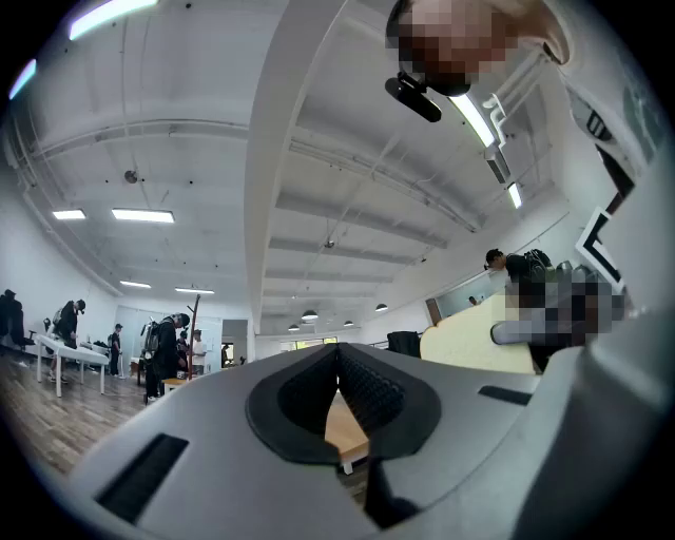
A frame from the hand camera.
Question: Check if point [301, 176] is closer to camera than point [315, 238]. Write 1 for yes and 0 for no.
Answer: 1

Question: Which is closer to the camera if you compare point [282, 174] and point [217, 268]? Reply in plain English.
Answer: The closer one is point [282, 174].

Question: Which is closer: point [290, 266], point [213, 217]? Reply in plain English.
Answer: Closer: point [213, 217]

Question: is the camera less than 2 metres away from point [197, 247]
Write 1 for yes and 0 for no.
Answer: 0

